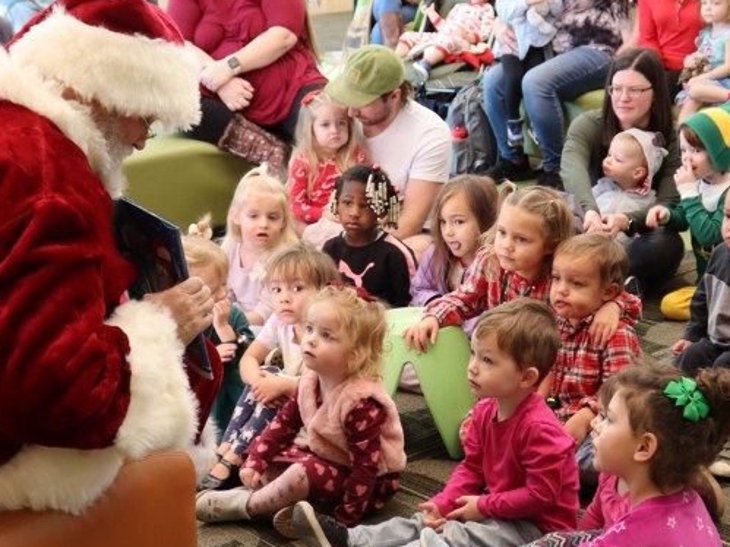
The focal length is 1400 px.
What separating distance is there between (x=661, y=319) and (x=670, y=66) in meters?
1.54

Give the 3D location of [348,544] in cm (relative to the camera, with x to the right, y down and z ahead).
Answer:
(-3, 59, 307)

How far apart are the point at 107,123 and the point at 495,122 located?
395 centimetres

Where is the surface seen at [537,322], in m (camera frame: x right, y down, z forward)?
(0.36, 0.10, 2.94)

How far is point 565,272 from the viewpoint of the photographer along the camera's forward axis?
3318 mm

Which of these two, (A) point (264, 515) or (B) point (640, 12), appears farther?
(B) point (640, 12)

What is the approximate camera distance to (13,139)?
2236 millimetres

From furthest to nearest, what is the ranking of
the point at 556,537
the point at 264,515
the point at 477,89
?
the point at 477,89
the point at 264,515
the point at 556,537

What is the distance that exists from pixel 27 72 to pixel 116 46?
155 mm

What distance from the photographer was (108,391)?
2236mm

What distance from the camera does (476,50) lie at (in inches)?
255

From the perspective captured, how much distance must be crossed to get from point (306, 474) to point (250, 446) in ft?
0.76

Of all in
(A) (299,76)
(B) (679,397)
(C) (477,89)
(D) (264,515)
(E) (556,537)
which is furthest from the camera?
(C) (477,89)

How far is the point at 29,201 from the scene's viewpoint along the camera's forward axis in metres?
2.18

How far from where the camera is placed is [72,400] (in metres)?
2.18

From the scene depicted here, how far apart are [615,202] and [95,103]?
2.68m

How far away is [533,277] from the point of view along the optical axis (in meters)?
3.59

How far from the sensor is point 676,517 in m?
2.24

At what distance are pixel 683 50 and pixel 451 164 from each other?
1.56 m

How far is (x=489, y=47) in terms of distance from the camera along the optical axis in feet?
21.3

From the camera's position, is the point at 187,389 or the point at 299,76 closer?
the point at 187,389

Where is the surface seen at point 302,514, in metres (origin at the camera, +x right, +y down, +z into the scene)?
(-0.14, 0.53, 3.08)

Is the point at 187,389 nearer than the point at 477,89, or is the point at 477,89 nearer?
the point at 187,389
